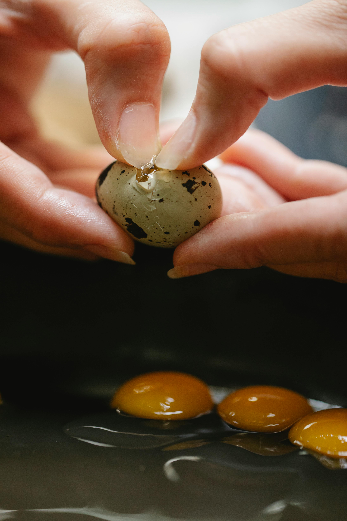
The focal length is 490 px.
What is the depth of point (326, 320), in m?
0.15
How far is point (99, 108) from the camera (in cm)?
12.4
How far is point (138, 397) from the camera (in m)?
0.14
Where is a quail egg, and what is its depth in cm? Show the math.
Pixel: (159, 201)
Edge pixels: (97, 194), (220, 208)
Size in the image = √((220 − 97)² + (208 − 194)²) = 124 px
Real size ≈ 3.2 cm
Distance = focal length × real size / size in the image = 490 × 3.2 / 124 = 12.6 cm
